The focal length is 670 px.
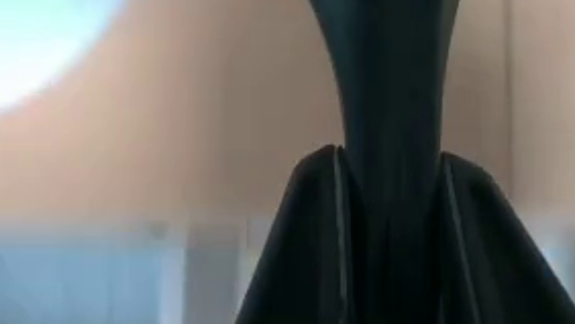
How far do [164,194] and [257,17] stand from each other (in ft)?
0.246

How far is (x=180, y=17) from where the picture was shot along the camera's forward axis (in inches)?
10.19

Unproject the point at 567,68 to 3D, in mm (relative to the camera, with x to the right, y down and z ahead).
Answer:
(98, -33, 227)

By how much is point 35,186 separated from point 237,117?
8.1 centimetres

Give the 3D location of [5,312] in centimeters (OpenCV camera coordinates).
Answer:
(-47.6, 25.7, 115.6)

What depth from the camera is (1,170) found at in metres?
0.262

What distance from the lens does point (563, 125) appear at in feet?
0.727

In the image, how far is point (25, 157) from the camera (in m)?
0.261

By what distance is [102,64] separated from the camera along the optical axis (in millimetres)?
261

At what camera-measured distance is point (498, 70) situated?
9.12 inches

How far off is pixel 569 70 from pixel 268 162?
0.111m

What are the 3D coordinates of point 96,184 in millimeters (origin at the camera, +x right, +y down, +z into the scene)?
(-70, 9, 252)

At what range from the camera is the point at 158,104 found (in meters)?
0.253

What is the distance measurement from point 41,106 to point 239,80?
0.077 meters

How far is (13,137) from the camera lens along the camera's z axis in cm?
26.3

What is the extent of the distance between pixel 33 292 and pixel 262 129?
1020 mm

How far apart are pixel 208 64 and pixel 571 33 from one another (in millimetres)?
132

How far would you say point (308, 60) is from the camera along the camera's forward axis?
248 millimetres
